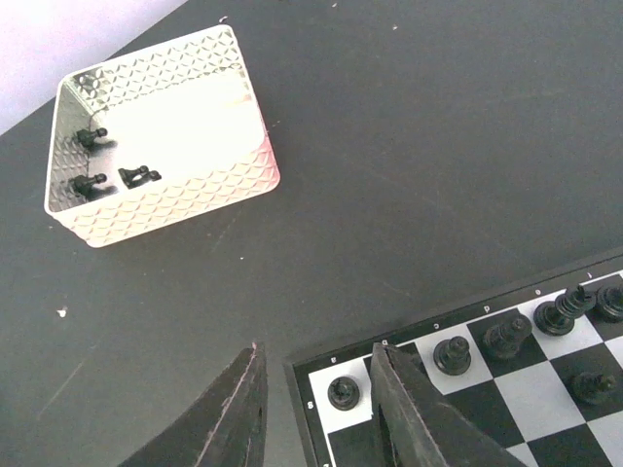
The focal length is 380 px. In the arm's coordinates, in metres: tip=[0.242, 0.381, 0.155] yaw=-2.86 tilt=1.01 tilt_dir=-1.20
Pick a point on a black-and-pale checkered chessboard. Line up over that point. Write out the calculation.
Black-and-pale checkered chessboard: pixel (518, 399)
Where the gripper would land: (351, 419)
Offset right in the picture: about 0.087 m
Offset up in the picture: about 0.009 m
Picture right, in the arm's axes = (cos(yaw), sin(yaw)) = (cos(-2.86), sin(-2.86)) = (-0.961, -0.278)
Picture up, in the arm's axes = (-sin(yaw), cos(yaw)) = (0.278, -0.961)
Move = offset right * picture right + offset up * picture up = 0.087 * (-0.961, -0.278) + 0.009 * (0.278, -0.961) = (-0.081, -0.033) m
Target = tip + move = (0.242, 0.381) + (-0.081, -0.033) = (0.161, 0.348) m
Distance to move = sqrt((-0.081)^2 + (-0.033)^2) = 0.087 m
Lined up to begin with (within 0.02 m)? 0.087 >= 0.02, so no
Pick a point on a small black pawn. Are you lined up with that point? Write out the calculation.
Small black pawn: pixel (451, 355)
Where the gripper would land: (351, 419)
Offset right in the picture: about 0.053 m
Offset up in the picture: about 0.027 m
Picture right, in the arm's axes = (cos(yaw), sin(yaw)) = (cos(-2.86), sin(-2.86)) = (-0.961, -0.278)
Picture up, in the arm's axes = (-sin(yaw), cos(yaw)) = (0.278, -0.961)
Move = offset right * picture right + offset up * picture up = 0.053 * (-0.961, -0.278) + 0.027 * (0.278, -0.961) = (-0.043, -0.041) m
Target = tip + move = (0.242, 0.381) + (-0.043, -0.041) = (0.199, 0.340) m
Distance to move = sqrt((-0.043)^2 + (-0.041)^2) = 0.059 m
Lined up (within 0.02 m)? 0.059 >= 0.02, so no
